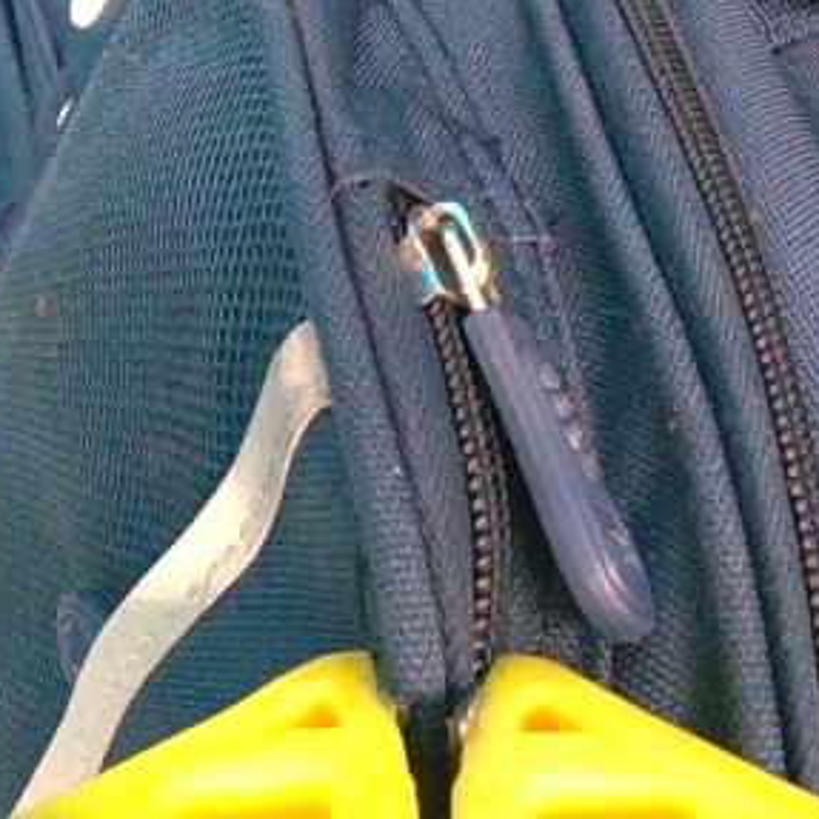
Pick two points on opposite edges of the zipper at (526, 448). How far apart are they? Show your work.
Real size ≈ 3.8 cm
Endpoints: (425, 206), (605, 638)
Size in pixels = √((605 − 425)² + (638 − 206)²) = 468 px
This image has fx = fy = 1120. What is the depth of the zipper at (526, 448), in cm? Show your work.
Distance = focal length × real size / size in pixels = 1120 × 3.8 / 468 = 9.1 cm
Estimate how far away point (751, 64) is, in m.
0.109
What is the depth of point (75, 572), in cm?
13.1
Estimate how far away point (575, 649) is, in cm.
9.2
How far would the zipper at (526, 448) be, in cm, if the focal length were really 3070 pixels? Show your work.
Distance = focal length × real size / size in pixels = 3070 × 3.8 / 468 = 24.9 cm
